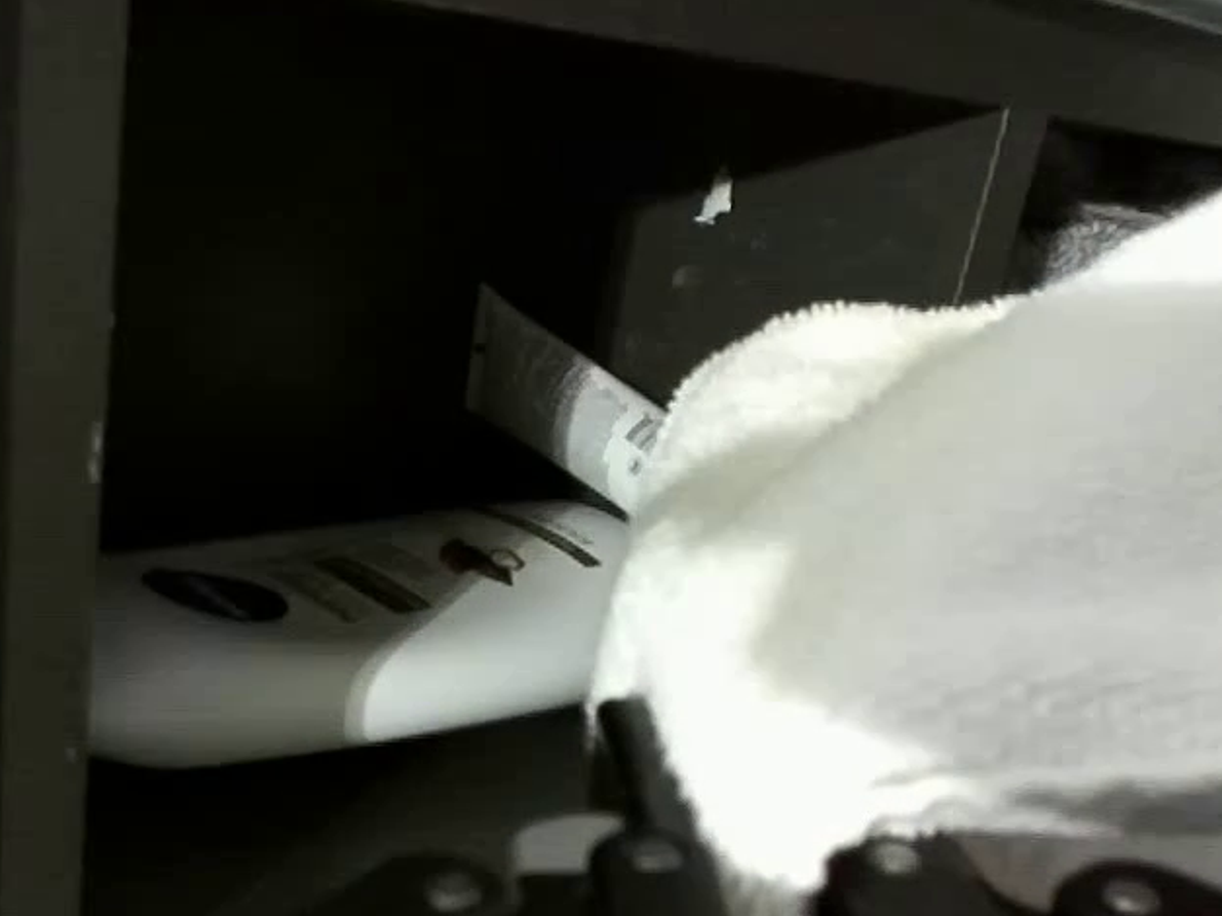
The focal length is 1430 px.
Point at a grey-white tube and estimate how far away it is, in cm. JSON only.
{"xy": [564, 400], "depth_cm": 44.4}
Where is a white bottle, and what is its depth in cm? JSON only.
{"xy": [363, 634], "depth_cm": 36.8}
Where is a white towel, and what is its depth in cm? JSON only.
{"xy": [1180, 560], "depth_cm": 14.2}
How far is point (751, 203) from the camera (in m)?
0.403
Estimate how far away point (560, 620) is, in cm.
40.6
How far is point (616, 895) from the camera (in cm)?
12.2
